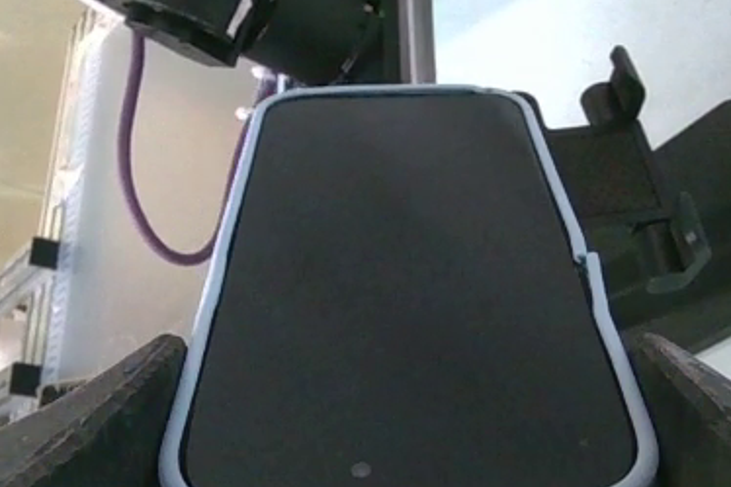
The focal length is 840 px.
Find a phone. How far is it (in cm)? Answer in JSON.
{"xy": [409, 417], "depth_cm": 12.7}
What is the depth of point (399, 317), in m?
0.15
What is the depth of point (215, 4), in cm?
37.4
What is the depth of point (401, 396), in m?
0.13
